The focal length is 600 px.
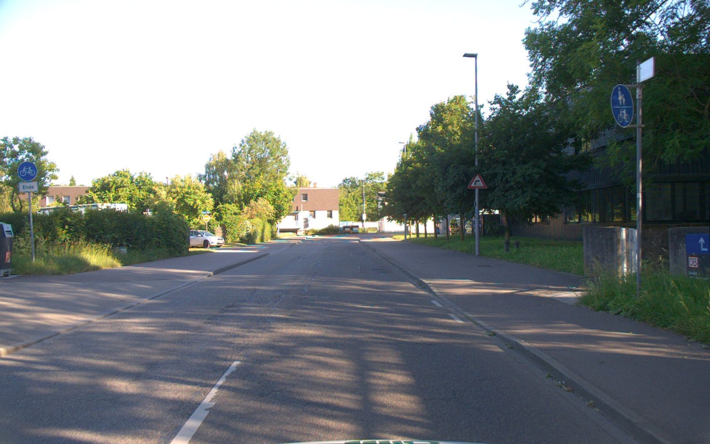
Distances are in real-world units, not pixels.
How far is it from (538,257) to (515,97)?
35.2 ft

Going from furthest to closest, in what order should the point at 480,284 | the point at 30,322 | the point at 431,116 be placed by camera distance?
1. the point at 431,116
2. the point at 480,284
3. the point at 30,322

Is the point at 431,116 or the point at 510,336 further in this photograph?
the point at 431,116

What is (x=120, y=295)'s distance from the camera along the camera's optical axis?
1298 centimetres

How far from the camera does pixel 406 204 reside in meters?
46.1

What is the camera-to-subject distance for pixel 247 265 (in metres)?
22.9

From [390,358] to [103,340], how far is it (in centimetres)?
404

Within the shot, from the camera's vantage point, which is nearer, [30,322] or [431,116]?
[30,322]

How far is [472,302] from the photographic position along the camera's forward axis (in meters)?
11.4

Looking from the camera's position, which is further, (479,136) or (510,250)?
(479,136)

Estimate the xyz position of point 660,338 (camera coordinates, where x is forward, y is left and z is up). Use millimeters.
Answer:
(7090, -3558, -1358)

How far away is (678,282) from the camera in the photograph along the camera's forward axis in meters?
9.58

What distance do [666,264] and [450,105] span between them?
27.7 metres

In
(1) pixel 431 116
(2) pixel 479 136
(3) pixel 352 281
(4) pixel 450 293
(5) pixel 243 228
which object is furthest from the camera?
(5) pixel 243 228

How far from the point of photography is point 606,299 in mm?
9791

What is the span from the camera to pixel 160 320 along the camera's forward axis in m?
9.49

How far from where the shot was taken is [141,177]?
57.0 metres

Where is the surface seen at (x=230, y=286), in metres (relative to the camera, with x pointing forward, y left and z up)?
(14.49, 3.16, -1.57)

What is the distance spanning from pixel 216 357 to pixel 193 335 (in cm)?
151

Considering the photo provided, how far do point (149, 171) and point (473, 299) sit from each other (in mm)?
51589

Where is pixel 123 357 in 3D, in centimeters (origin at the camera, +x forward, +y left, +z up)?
(684, 271, -152)

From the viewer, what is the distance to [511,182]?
25.6 metres

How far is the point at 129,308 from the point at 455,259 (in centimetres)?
1377
